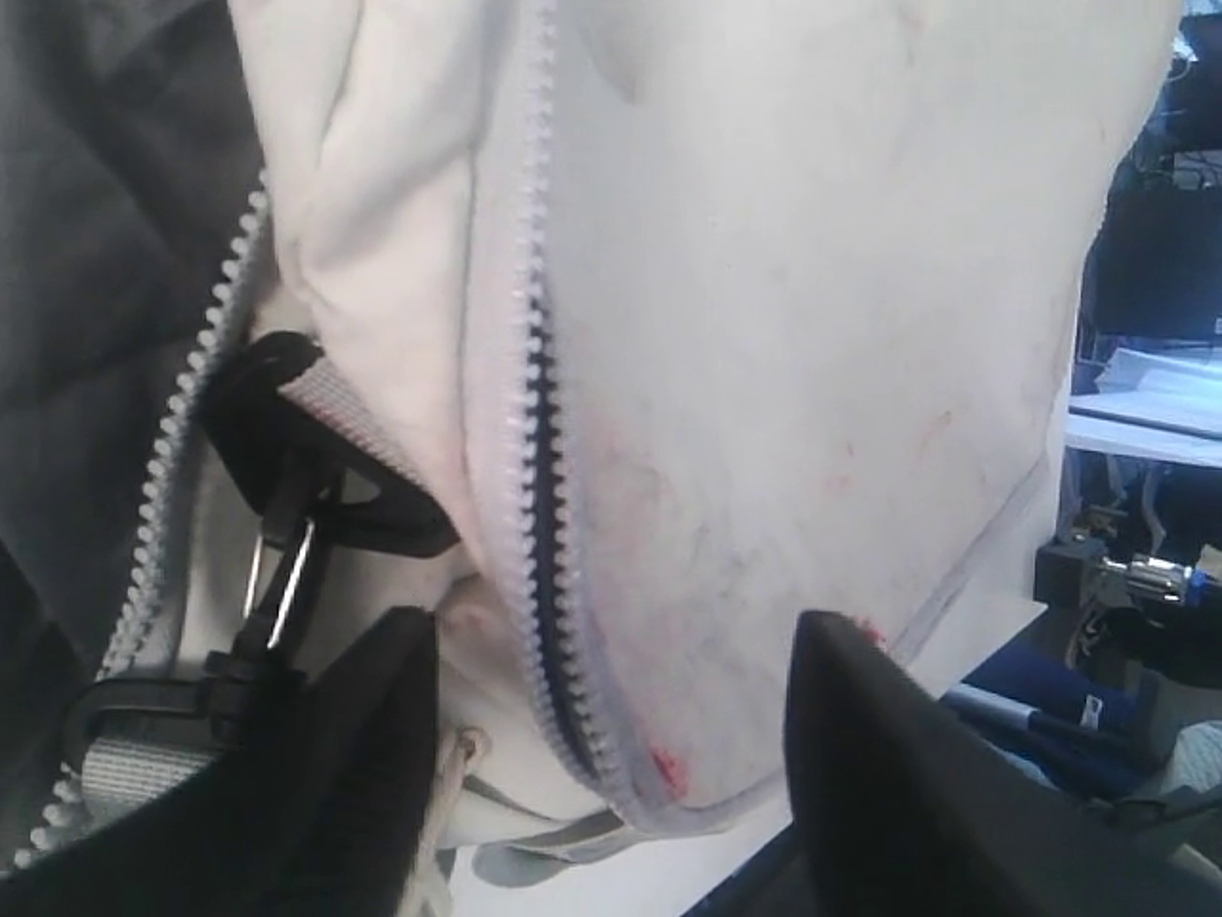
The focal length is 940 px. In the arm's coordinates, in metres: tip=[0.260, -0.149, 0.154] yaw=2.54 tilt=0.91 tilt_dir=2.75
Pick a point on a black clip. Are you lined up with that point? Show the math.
Black clip: pixel (331, 451)
Going straight down, the gripper lands at: (534, 632)
Error right in the picture ≈ -0.009 m
Error up in the picture ≈ 0.023 m
Picture right, in the arm's axes = (cos(yaw), sin(yaw)) = (cos(2.54), sin(2.54)) = (-0.824, 0.566)
Picture up, in the arm's axes = (-sin(yaw), cos(yaw)) = (-0.566, -0.824)
Move = error right × picture right + error up × picture up = -0.009 × (-0.824, 0.566) + 0.023 × (-0.566, -0.824) = (-0.006, -0.024) m
Goal = tip + move = (0.260, -0.149) + (-0.006, -0.024) = (0.254, -0.173) m
Distance to move = √((-0.006)² + (-0.024)²) = 0.025 m
Lined up (within 0.02 m)? 0.025 ≥ 0.02, so no
